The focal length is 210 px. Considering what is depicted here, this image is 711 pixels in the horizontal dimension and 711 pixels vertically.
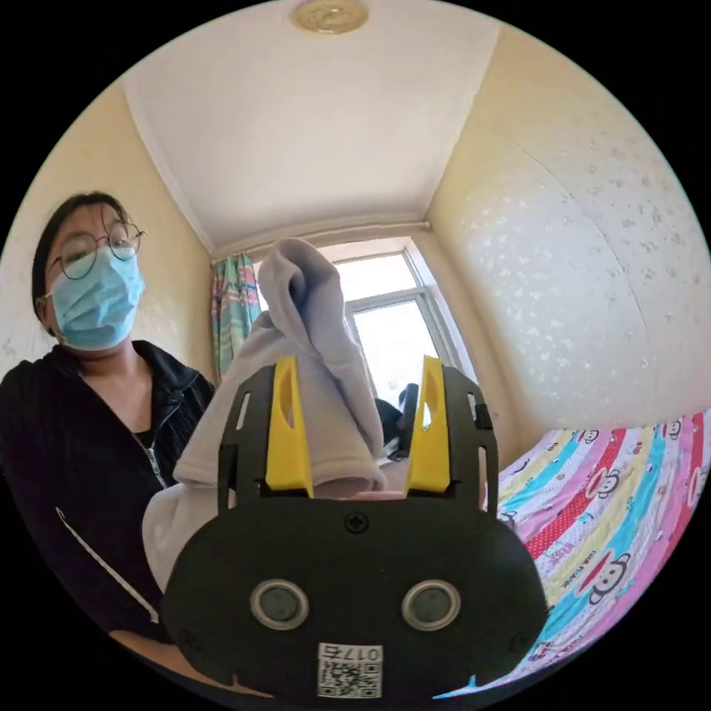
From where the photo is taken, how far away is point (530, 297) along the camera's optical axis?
982 millimetres

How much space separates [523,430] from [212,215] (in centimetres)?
303.4

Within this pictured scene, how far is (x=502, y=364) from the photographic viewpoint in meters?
1.394

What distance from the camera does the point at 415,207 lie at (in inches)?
64.41

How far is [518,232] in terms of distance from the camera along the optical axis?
87.8 cm

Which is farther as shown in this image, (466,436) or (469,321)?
(469,321)

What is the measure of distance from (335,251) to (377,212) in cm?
57.4

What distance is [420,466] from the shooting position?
6.3 centimetres

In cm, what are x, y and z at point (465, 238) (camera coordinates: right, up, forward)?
(87.1, 98.3, 134.2)

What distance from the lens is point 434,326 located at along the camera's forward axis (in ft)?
5.544

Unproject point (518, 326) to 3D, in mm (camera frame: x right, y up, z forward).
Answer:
(1110, 246, 1153)

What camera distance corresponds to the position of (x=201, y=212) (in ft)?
3.682

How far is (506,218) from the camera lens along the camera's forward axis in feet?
2.985

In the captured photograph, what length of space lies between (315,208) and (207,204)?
91.1 centimetres

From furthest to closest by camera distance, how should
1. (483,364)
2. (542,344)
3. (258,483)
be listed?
(483,364), (542,344), (258,483)

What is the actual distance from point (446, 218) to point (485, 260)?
0.552 metres

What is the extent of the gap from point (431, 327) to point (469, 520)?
179.3 cm

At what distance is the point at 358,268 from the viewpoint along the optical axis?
185.5cm

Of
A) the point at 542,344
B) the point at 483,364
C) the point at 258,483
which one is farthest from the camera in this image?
the point at 483,364

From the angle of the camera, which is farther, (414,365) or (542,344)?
(414,365)

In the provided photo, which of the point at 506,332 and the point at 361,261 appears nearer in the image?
the point at 506,332

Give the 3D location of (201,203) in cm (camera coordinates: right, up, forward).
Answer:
(-119.3, 123.0, 103.9)

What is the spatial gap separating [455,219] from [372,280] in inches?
35.87
